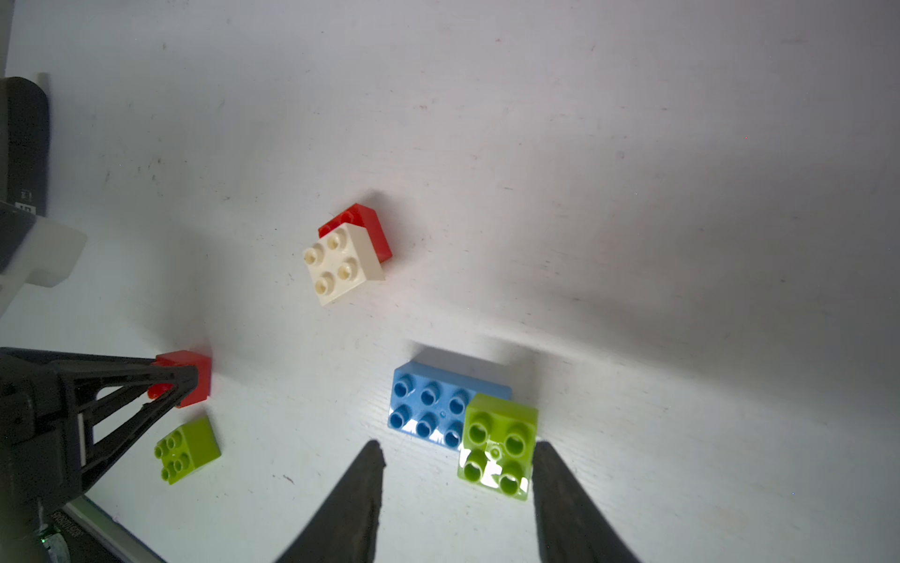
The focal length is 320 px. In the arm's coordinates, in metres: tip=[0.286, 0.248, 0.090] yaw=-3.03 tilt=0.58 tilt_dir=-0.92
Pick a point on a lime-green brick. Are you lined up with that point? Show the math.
Lime-green brick: pixel (501, 423)
Going straight down, the gripper lands at: (487, 402)
Error right in the picture ≈ 0.007 m
Error up in the picture ≈ -0.006 m
Picture right, in the arm's axes = (cos(yaw), sin(yaw)) = (cos(-3.03), sin(-3.03)) = (-0.994, -0.111)
Picture up, in the arm's axes = (-sin(yaw), cos(yaw)) = (0.111, -0.994)
Move = error right × picture right + error up × picture up = 0.007 × (-0.994, -0.111) + (-0.006) × (0.111, -0.994) = (-0.008, 0.005) m
New position = tip + move = (0.286, 0.248) + (-0.008, 0.005) = (0.278, 0.253) m
Length of the move = √((-0.008)² + 0.005²) = 0.009 m
Lined up (within 0.02 m)? 0.009 < 0.02, so yes
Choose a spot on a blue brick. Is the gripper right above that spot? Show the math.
Blue brick: pixel (432, 393)
Going straight down, the gripper lands at: (487, 402)
Error right in the picture ≈ -0.030 m
Error up in the picture ≈ -0.002 m
Picture right, in the arm's axes = (cos(yaw), sin(yaw)) = (cos(-3.03), sin(-3.03)) = (-0.994, -0.111)
Picture up, in the arm's axes = (-sin(yaw), cos(yaw)) = (0.111, -0.994)
Move = error right × picture right + error up × picture up = -0.030 × (-0.994, -0.111) + (-0.002) × (0.111, -0.994) = (0.030, 0.005) m
New position = tip + move = (0.286, 0.248) + (0.030, 0.005) = (0.316, 0.253) m
Length of the move = √(0.030² + 0.005²) = 0.030 m
Lined up (within 0.02 m)? 0.030 ≥ 0.02, so no
